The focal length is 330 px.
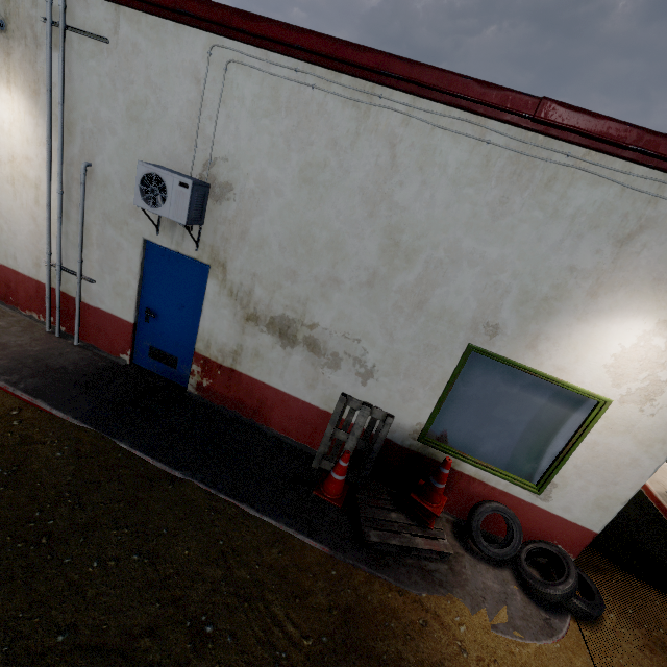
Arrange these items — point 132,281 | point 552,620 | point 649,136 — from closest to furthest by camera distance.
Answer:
point 649,136 → point 552,620 → point 132,281

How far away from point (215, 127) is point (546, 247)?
4128 mm

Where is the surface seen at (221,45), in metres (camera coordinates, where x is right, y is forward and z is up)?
(-1.28, 3.82, 3.30)

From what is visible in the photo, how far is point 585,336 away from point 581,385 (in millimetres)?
608

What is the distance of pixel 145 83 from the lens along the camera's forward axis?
419cm

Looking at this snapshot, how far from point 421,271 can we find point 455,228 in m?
0.60

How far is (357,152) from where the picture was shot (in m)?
3.81

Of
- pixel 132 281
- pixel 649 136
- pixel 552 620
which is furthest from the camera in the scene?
pixel 132 281

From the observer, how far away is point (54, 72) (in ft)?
14.6

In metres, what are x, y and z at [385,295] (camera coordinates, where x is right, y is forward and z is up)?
(0.65, 4.21, 0.48)

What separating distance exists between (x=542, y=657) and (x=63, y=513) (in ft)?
17.1

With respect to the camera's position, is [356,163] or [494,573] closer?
[356,163]

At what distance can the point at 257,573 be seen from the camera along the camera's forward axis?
342 cm

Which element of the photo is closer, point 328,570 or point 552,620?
point 328,570

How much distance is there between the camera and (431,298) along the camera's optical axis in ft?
13.4

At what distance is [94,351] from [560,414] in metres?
7.08

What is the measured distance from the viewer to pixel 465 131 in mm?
3494

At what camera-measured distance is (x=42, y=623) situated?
102 inches

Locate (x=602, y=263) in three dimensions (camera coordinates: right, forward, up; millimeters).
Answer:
(2851, 3529, 744)

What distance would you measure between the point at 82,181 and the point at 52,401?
307 centimetres

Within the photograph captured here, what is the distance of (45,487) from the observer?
11.6ft

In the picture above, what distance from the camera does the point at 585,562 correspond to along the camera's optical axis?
5.04m
